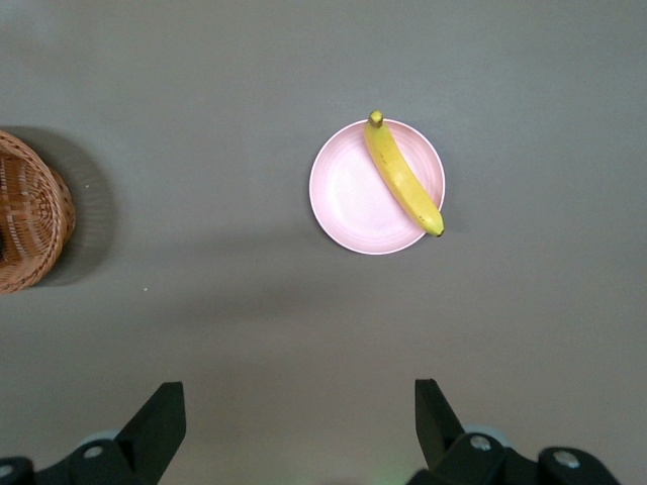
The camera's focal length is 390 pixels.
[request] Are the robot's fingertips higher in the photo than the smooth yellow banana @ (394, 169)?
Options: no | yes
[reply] no
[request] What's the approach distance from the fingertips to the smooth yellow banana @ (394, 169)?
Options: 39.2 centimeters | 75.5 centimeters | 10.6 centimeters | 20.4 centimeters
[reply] 39.2 centimeters
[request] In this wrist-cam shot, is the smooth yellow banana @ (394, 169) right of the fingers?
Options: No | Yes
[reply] Yes
